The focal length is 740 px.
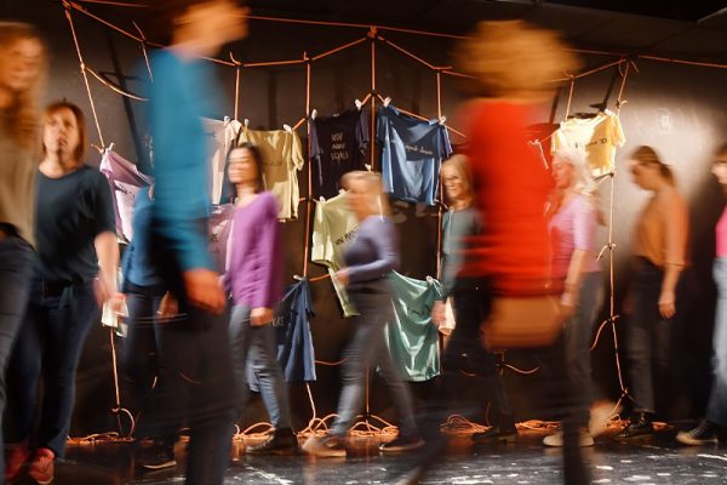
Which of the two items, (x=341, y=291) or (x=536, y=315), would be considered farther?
(x=341, y=291)

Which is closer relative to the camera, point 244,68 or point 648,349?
point 648,349

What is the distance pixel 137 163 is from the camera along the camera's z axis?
198 inches

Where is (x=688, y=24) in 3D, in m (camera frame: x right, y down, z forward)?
(2.55, -1.71, 5.82)

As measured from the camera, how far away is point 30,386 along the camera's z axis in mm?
2855

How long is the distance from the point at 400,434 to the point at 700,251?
3.47m

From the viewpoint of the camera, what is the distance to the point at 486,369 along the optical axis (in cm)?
226

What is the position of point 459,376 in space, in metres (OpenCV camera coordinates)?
(0.28, 0.39, 2.16)

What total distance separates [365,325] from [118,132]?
243 cm

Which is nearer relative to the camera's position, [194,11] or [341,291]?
[194,11]

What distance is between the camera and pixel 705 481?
10.5 feet

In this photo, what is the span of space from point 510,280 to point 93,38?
4155 millimetres

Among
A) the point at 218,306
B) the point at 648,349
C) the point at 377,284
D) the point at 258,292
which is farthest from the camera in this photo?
the point at 648,349

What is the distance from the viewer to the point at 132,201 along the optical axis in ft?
16.1

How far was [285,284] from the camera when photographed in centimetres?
521

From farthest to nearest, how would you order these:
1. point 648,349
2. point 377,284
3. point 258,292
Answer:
point 648,349
point 377,284
point 258,292

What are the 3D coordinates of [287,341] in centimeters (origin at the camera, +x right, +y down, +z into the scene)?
(-51, 66, 497)

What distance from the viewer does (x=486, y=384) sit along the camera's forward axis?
88.7 inches

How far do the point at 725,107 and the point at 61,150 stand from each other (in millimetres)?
5630

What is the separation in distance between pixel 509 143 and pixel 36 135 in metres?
1.27

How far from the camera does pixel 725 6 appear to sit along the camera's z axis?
5.57m

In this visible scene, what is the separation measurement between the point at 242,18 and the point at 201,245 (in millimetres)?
3947

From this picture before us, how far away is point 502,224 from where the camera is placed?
1.84 metres
